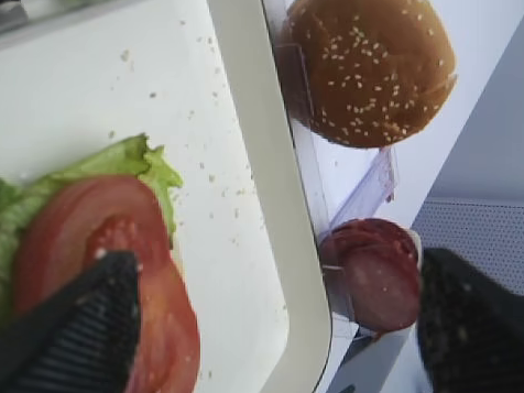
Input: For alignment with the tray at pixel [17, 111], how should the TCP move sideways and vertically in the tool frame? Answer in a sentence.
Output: I'd say 3.2 inches left and 0.9 inches up.
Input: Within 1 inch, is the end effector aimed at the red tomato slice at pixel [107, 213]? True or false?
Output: false
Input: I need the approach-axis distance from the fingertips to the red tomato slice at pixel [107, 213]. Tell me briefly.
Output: Looks like 1.7 inches.
